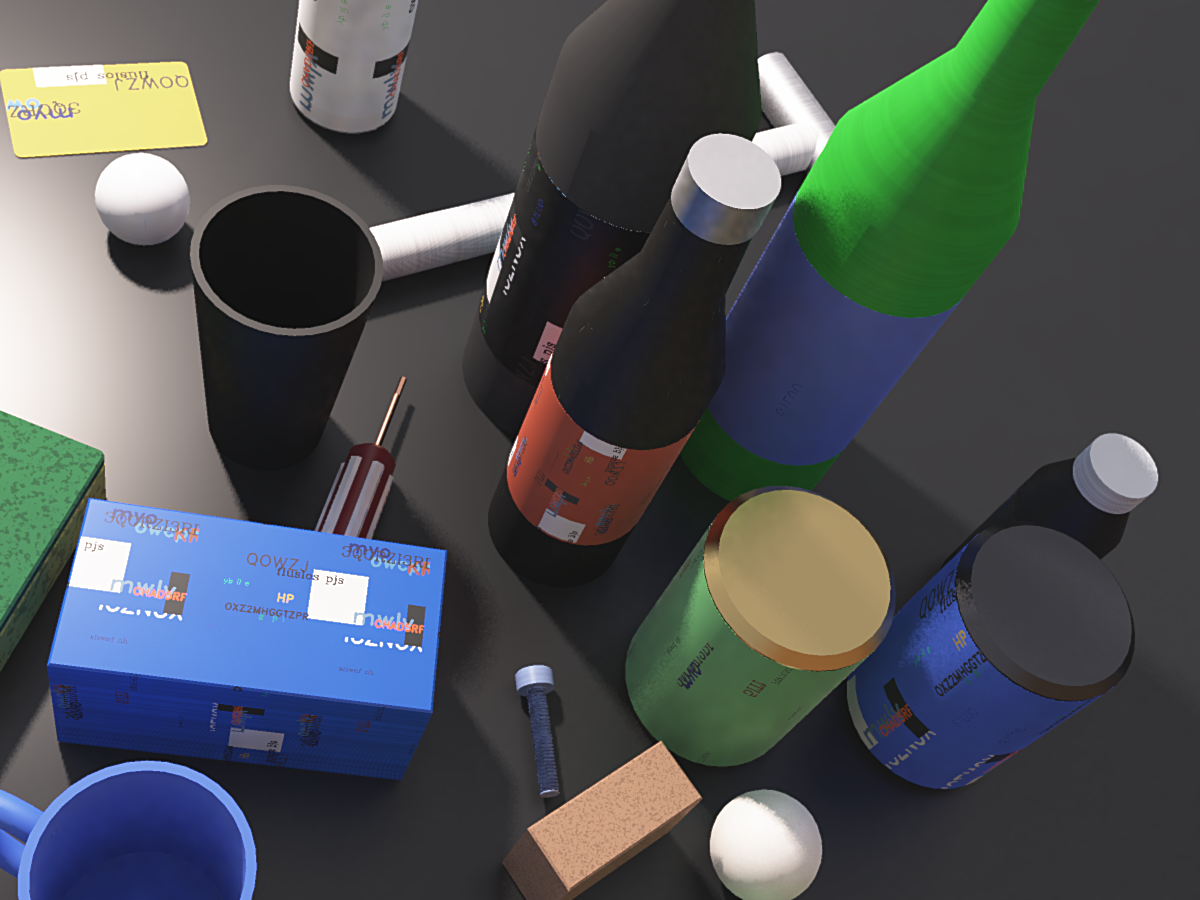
The vector from the can at (x=991, y=656) to the box at (x=246, y=642) has a length of 264 millimeters.
In camera coordinates, the screwdriver at (x=361, y=485) has a depth of 586 millimeters.
Between the box at (x=246, y=642) and point (x=844, y=686), the one closer to the camera is the box at (x=246, y=642).
In camera coordinates, the ball at (x=765, y=846) has a depth of 531 millimeters.
Comparing how far the can at (x=991, y=656) and point (x=1146, y=248) are from the camera, the nearer is the can at (x=991, y=656).
The distance from the camera to point (x=93, y=668) is 466 millimeters.
From the viewpoint of this photo, point (x=403, y=690) is 491 millimeters away.
The image puts point (x=1029, y=515) at a depth of 596 millimeters.
